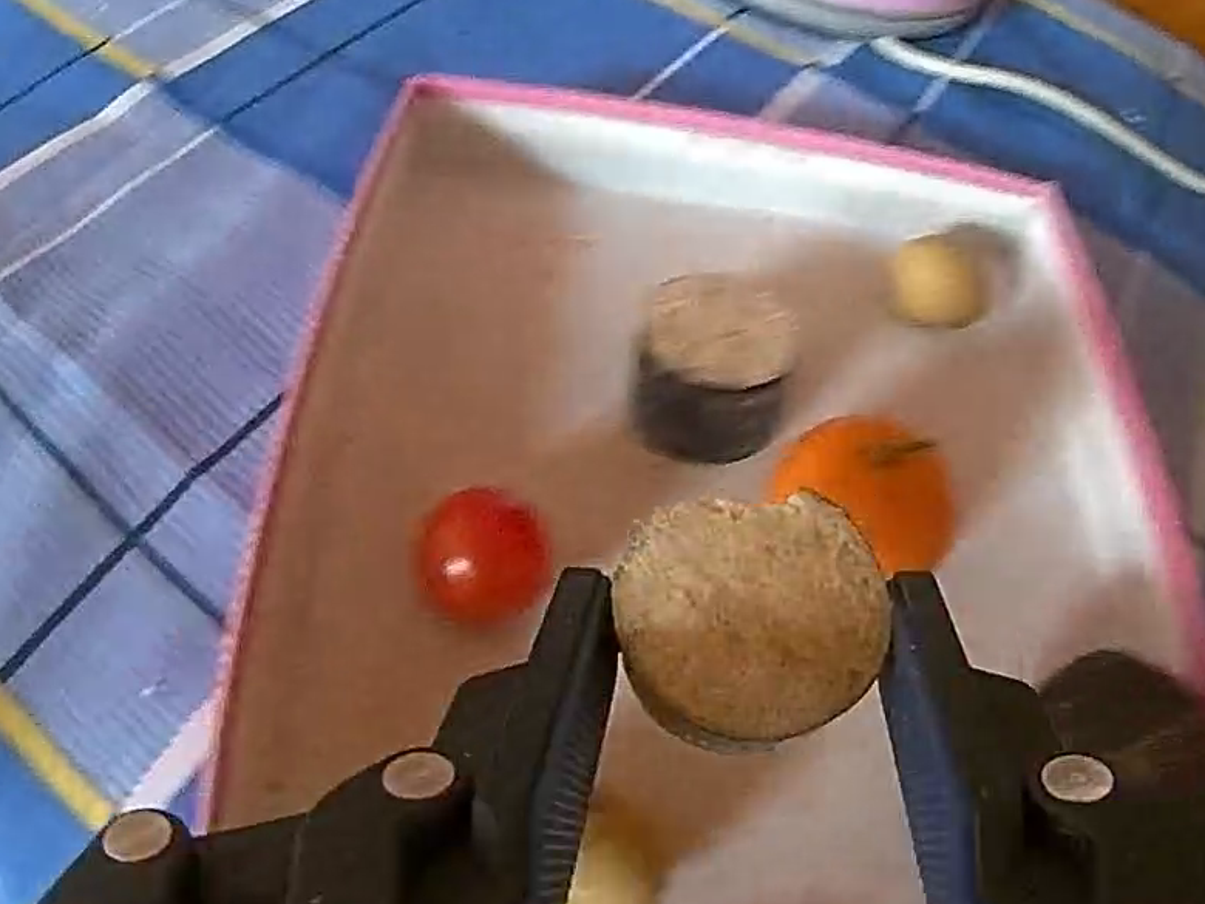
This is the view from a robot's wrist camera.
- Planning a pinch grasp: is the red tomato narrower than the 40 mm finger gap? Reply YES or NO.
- YES.
